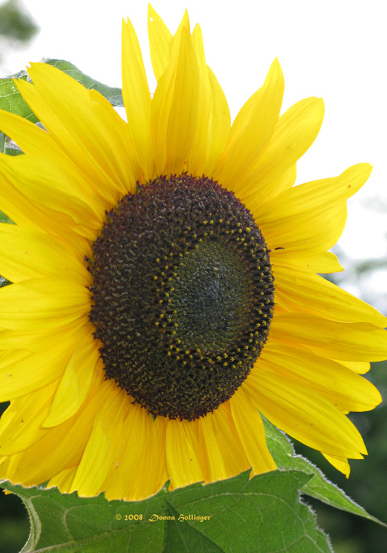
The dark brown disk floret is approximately 11.1 cm in width.
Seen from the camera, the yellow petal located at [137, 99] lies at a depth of 37.9 cm.
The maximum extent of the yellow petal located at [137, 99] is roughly 7.0 cm.
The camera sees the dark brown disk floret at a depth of 38.2 cm.
